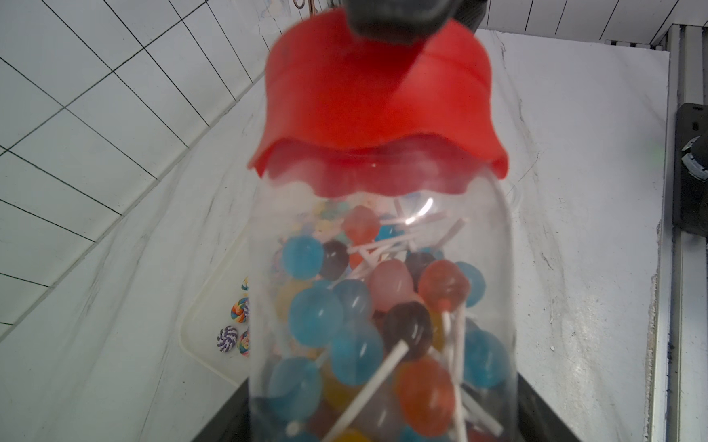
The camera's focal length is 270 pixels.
the tray located at (197, 349) observed depth (m) = 0.333
deeper of the surface at (179, 73) and the surface at (574, 323) = surface at (179, 73)
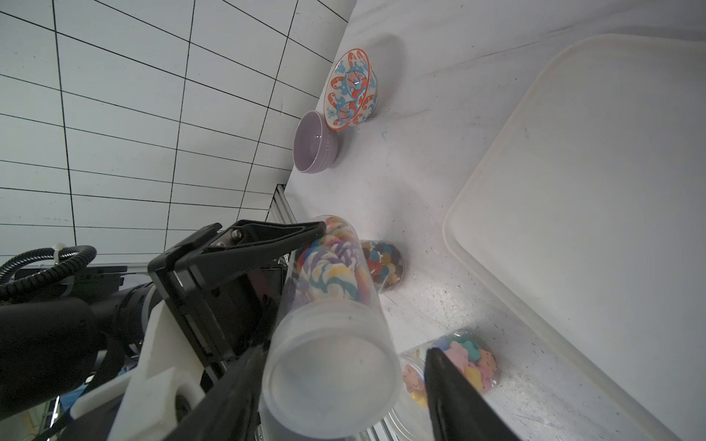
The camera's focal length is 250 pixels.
the lid located at (328, 366) observed depth (m) = 0.096
deeper of the surface at (479, 211) and the surface at (398, 303) = surface at (398, 303)
